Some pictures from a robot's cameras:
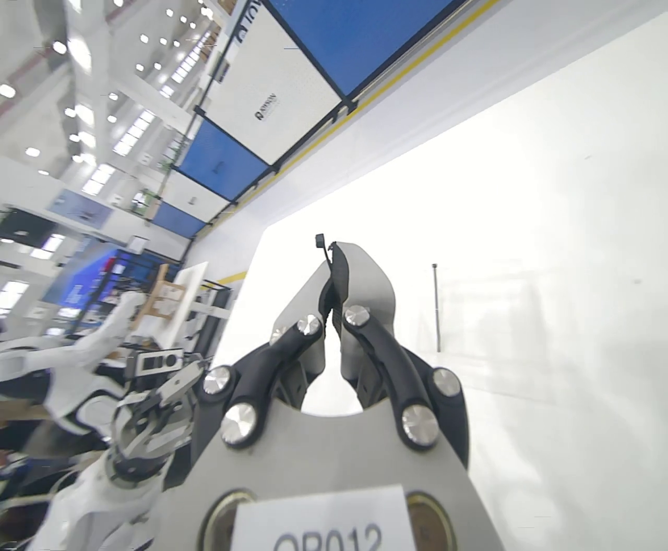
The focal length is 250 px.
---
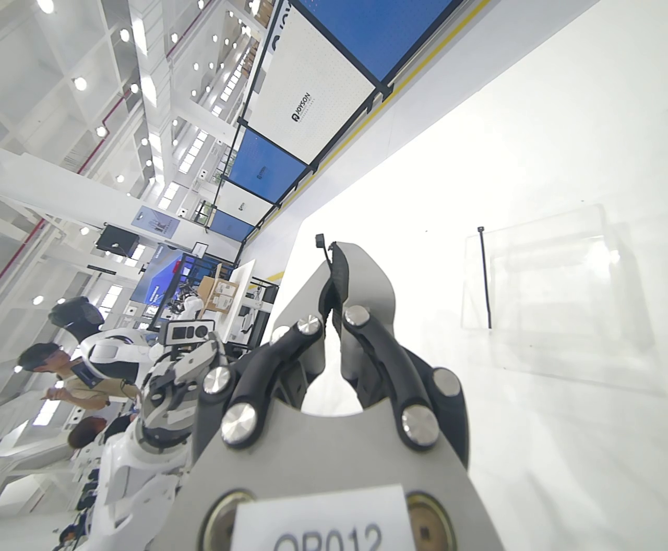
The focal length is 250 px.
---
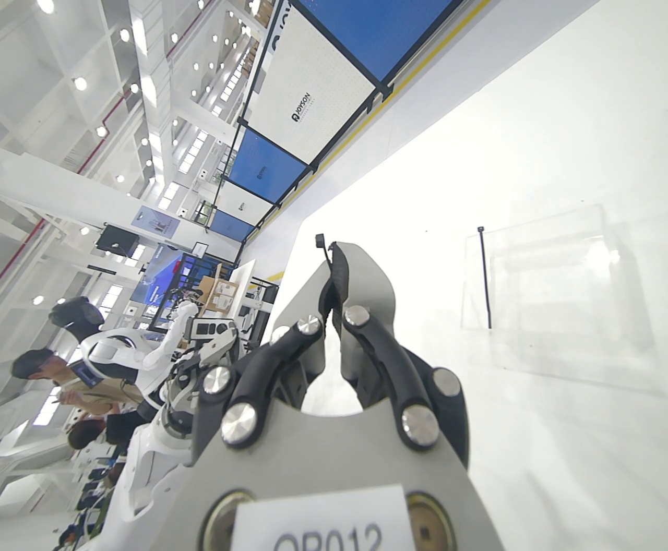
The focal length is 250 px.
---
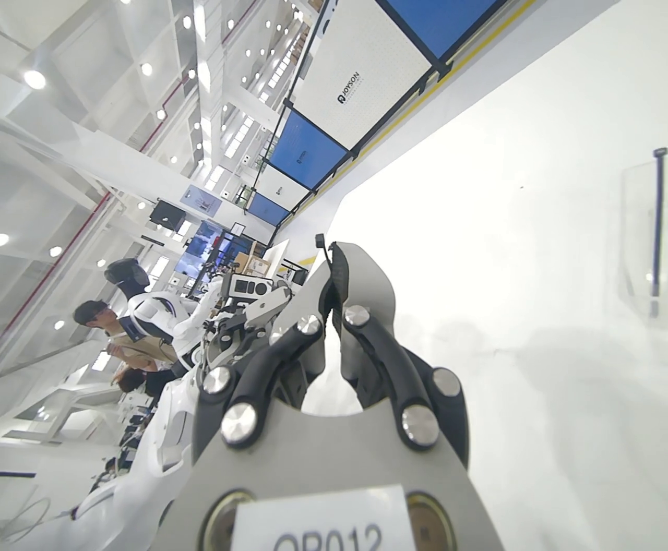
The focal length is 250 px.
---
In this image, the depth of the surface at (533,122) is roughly 28 cm.
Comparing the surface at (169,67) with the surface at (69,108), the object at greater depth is the surface at (169,67).
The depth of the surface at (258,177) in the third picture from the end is 364 cm.
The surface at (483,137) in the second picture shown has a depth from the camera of 31 cm.
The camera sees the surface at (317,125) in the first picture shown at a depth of 259 cm.
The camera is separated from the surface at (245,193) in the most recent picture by 552 cm.
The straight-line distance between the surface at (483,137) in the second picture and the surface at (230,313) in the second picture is 173 cm.
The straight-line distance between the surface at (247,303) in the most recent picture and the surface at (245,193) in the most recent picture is 585 cm.
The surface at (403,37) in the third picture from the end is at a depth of 186 cm.
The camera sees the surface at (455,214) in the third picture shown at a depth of 31 cm.
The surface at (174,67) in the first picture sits 449 cm from the camera.
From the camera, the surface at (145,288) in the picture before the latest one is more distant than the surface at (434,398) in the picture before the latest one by 422 cm.
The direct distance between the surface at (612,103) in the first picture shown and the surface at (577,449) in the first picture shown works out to 33 cm.
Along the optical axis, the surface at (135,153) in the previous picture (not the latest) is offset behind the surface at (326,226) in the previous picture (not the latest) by 485 cm.
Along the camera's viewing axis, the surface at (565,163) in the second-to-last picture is 22 cm out.
